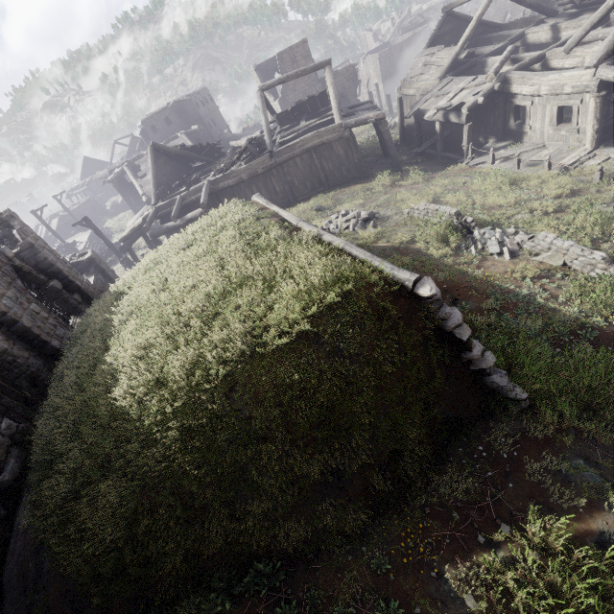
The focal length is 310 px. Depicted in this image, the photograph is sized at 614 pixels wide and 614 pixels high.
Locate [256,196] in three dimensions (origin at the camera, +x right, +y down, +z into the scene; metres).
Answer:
(-1.78, -3.92, 10.86)

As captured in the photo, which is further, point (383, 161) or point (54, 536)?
point (383, 161)

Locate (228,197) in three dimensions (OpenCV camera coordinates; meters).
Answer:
(-5.29, -7.43, 20.77)

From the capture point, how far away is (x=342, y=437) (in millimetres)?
4348

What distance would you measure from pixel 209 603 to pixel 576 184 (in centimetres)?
1705

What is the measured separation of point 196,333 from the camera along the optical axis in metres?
5.11

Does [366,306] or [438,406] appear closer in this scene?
[366,306]

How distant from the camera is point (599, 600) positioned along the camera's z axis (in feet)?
11.0

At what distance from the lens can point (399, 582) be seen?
4023 mm

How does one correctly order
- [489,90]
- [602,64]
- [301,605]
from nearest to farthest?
1. [301,605]
2. [602,64]
3. [489,90]

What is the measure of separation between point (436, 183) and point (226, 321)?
14916 millimetres

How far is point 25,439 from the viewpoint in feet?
20.3

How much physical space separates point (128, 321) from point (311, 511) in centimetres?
501

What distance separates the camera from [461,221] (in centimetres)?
1112

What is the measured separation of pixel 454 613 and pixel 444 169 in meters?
20.0

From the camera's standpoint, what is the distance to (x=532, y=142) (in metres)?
15.9

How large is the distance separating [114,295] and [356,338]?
6.48 m

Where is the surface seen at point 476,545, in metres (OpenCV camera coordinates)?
(2.29, 3.22, 4.15)

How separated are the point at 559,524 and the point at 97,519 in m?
6.26

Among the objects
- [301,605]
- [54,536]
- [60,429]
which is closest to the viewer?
[301,605]

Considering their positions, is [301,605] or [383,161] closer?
[301,605]

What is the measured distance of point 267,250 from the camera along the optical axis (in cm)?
648

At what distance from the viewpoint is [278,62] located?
3566cm
